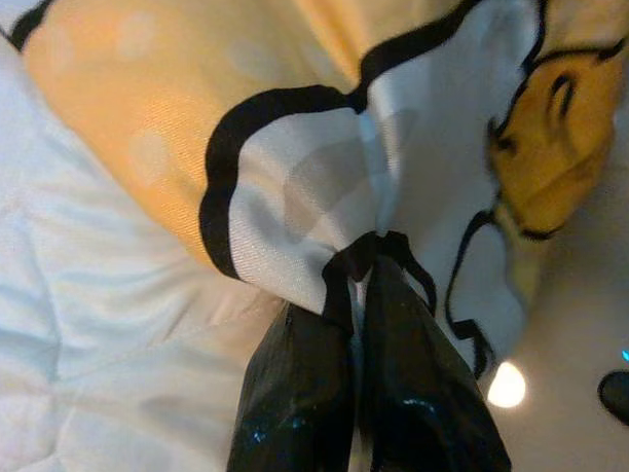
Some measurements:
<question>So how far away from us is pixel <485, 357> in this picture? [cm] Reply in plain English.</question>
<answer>Around 14.3 cm.</answer>
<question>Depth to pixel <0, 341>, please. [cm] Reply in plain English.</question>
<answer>Looks like 14.9 cm.</answer>
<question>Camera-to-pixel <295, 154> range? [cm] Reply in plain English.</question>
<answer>I'd estimate 7.6 cm.</answer>
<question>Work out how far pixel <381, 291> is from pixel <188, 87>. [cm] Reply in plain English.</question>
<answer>Approximately 5.3 cm.</answer>
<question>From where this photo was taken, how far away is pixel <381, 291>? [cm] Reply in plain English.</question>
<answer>Pixel <381, 291> sits about 7.4 cm away.</answer>
